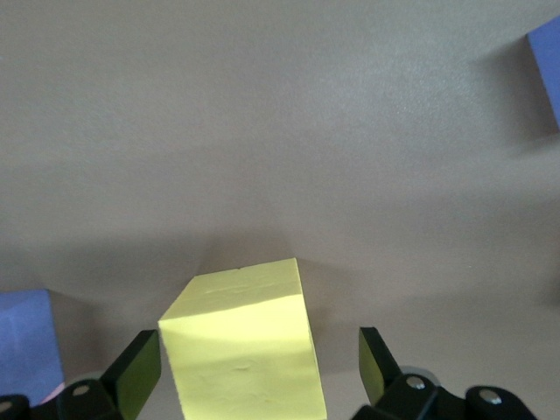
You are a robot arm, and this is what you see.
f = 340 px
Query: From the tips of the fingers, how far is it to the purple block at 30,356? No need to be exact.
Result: Roughly 13 centimeters.
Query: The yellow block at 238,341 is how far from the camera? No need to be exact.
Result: Roughly 14 centimeters.
